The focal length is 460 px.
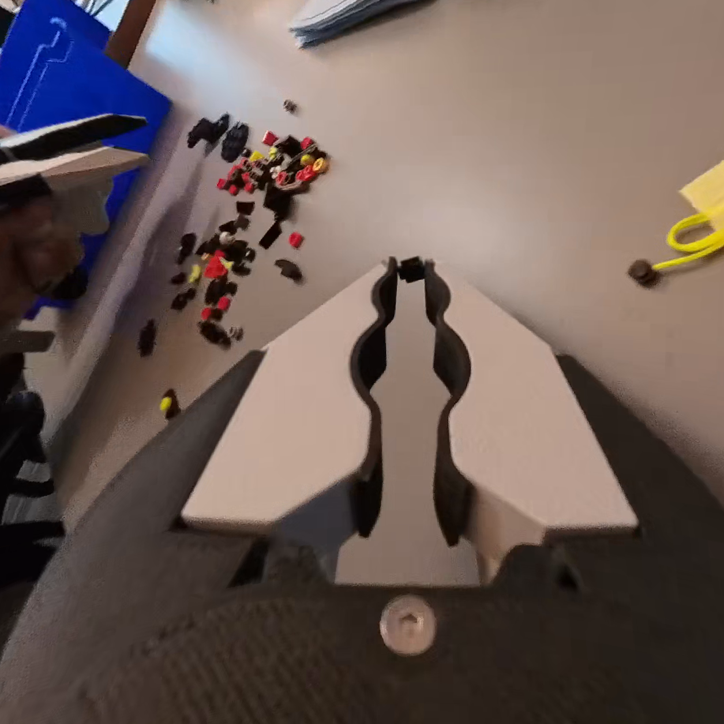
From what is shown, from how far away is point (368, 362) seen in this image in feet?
0.334

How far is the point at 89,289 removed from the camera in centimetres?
53.7

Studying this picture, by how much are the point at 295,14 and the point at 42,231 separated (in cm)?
24.5

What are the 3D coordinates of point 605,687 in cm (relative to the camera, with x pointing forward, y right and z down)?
(4.8, 2.4, 3.1)

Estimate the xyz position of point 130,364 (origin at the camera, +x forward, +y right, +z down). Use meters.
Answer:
(0.394, -0.177, -0.007)

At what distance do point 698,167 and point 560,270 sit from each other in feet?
0.154

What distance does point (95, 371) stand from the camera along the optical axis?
0.454 meters

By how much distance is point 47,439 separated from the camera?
0.507m

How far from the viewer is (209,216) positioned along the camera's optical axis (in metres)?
0.351

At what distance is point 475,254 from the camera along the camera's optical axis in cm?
16.6

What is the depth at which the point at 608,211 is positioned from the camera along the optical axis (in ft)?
0.430

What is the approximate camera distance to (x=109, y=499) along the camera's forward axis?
74 millimetres

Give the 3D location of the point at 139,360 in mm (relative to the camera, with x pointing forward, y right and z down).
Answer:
(381, -165, -9)

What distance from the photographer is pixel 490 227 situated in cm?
16.3
